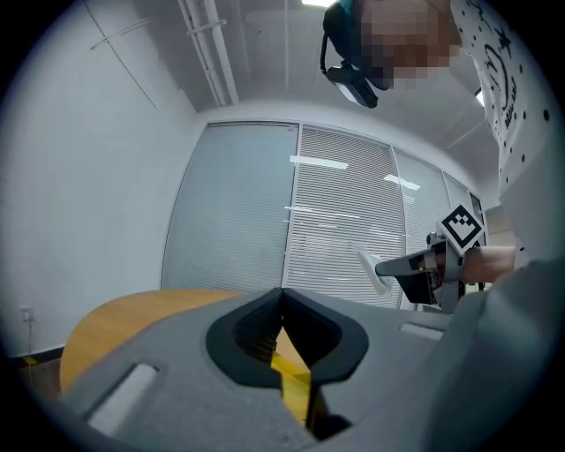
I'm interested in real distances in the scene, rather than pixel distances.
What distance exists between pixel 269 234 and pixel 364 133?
156.3cm

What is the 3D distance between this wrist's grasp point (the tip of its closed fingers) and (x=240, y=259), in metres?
0.960

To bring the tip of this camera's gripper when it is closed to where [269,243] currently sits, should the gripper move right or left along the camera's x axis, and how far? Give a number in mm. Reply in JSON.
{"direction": "left", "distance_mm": 110}

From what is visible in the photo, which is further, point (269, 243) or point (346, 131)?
point (346, 131)

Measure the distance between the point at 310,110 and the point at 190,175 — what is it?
154.8 cm

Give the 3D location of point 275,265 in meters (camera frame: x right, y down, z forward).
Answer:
(-0.054, 0.292, 0.981)

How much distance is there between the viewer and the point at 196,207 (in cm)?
106.4

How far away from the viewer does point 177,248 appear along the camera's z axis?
39.20 inches

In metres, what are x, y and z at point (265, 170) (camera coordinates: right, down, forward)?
(-0.157, -0.497, 1.128)

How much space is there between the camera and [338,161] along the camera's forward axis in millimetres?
1155

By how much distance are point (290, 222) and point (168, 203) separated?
1.180m

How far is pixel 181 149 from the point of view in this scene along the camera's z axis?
1.138 metres

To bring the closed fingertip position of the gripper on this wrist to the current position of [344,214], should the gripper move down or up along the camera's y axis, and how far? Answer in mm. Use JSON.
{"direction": "up", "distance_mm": 152}

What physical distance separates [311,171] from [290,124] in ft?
2.161

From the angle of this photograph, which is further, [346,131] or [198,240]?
[346,131]

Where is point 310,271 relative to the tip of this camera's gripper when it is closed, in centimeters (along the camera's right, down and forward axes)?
(19.9, 28.7, 86.2)

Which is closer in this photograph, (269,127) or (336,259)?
(336,259)

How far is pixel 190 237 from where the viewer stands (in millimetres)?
1016

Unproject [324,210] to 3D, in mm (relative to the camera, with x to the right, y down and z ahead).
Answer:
(340, -132, 1062)

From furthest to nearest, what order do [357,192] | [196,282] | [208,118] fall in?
[208,118] → [357,192] → [196,282]

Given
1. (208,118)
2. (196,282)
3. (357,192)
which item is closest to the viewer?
(196,282)

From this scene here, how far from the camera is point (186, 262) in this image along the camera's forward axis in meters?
0.974

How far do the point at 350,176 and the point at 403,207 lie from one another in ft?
2.132

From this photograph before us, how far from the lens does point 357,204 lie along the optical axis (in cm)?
107.6

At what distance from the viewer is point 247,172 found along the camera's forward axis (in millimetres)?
1125

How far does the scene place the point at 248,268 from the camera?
3.197ft

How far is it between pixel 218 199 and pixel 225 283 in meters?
0.708
